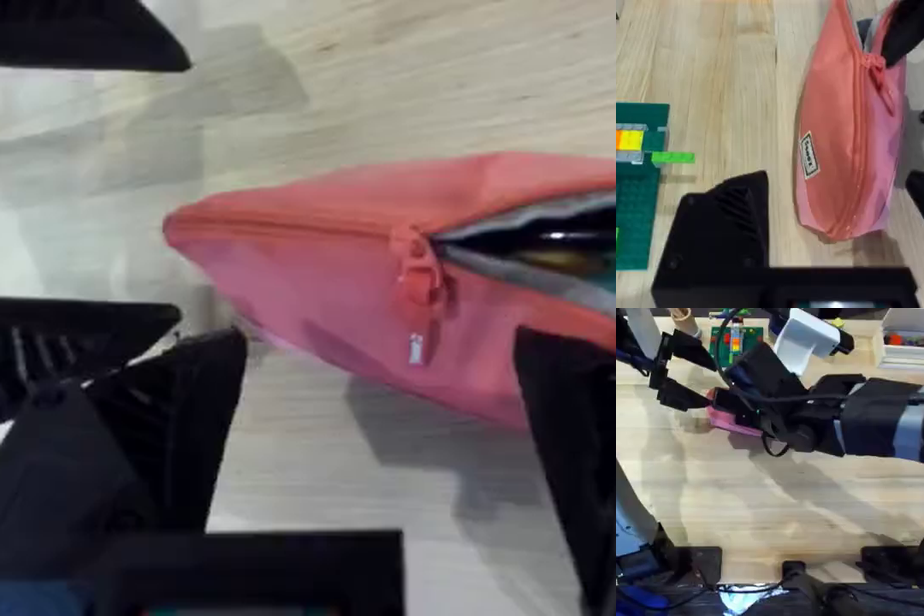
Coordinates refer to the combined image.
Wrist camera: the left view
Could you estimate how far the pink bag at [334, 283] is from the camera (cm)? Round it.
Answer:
I'd say 22cm.
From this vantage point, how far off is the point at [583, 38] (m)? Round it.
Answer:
0.25m or so.
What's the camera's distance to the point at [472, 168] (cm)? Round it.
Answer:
Maybe 20cm.
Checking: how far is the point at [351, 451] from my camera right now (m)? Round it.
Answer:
It's about 0.30m away.
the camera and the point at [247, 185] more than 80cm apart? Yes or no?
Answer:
no
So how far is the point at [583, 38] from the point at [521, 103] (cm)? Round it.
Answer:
Best guess: 4cm.
